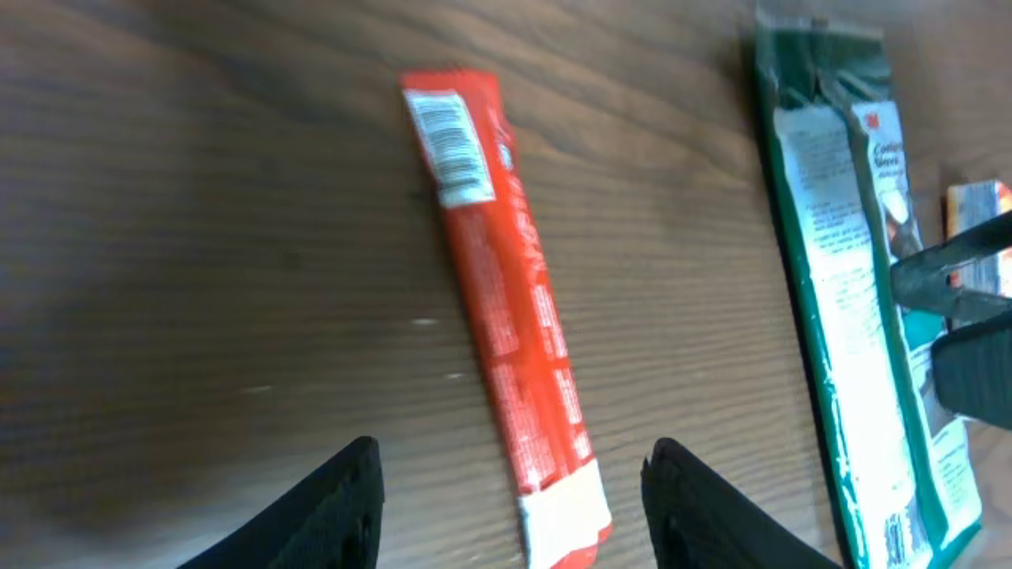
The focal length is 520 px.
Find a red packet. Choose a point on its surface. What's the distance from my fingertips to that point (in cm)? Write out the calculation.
Where the fingertips would meet: pixel (506, 466), depth ~ 9.5 cm
Red packet: pixel (454, 103), depth ~ 14.6 cm
Forward = object depth - fingertip depth = 14.6 - 9.5 = 5.1 cm
Right of the fingertips ~ -1.5 cm
Down from the fingertips ~ -8.5 cm
Total distance = sqrt(forward**2 + right**2 + down**2) = sqrt(5.1**2 + (-1.5)**2 + (-8.5)**2) = 10.0 cm
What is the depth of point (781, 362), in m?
0.232
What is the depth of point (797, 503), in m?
0.230
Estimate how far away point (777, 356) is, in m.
0.230
